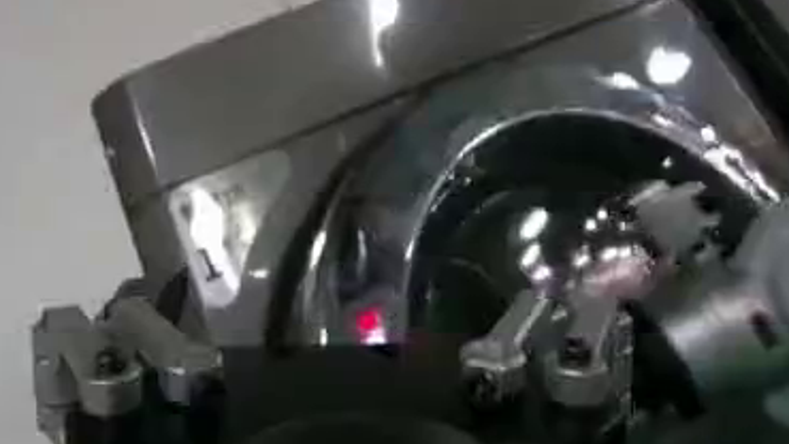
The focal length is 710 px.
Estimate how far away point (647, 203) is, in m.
0.42
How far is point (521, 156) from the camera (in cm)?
69.5
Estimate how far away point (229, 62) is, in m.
0.73
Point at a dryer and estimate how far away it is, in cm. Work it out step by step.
Position in the image: (384, 159)
Edges: (139, 252), (728, 62)
Apparent size = sqrt((728 - 139)**2 + (252 - 62)**2) = 619 px
Actual size ~ 64.8 cm
Distance from the camera = focal length * actual size / apparent size = 710 * 64.8 / 619 = 74.3 cm
